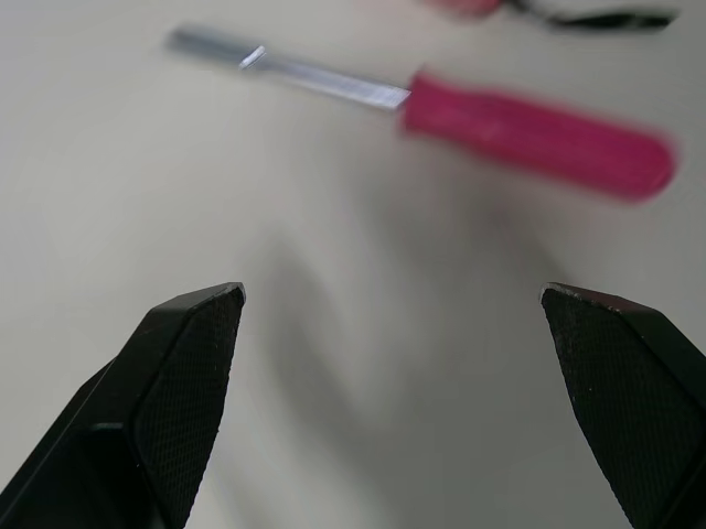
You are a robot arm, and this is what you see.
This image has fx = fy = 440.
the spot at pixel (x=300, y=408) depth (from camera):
12.2cm.
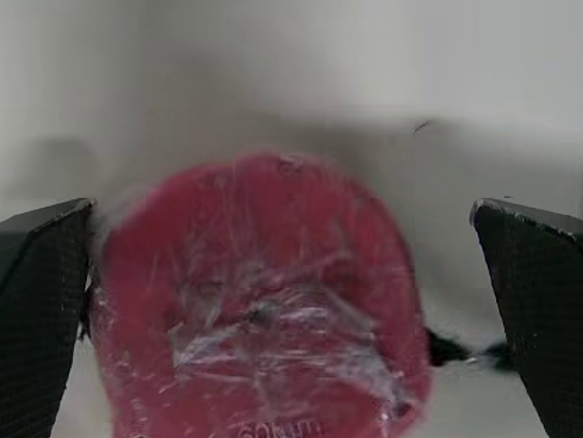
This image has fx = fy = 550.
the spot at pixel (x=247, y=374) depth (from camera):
8.7cm.
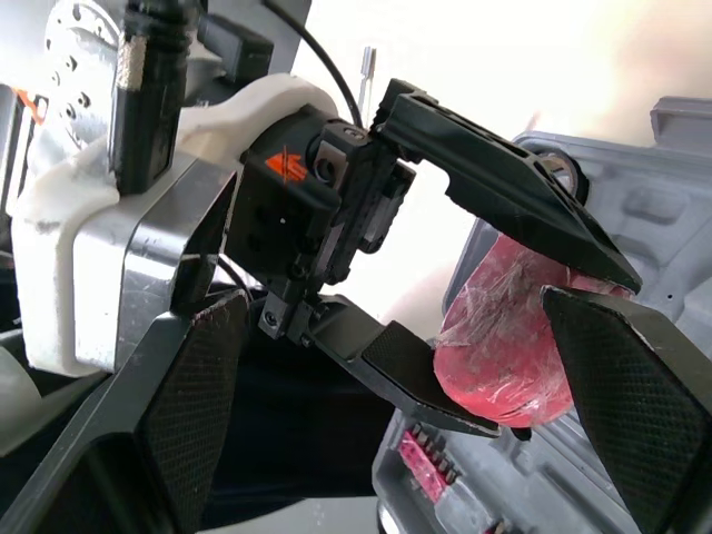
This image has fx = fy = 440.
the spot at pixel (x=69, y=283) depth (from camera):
8.4cm.
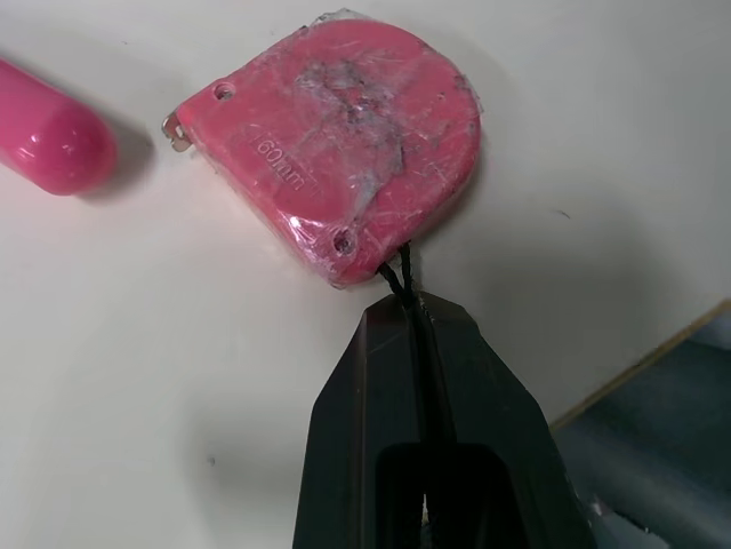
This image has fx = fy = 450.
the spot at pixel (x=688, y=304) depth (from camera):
10.6cm.
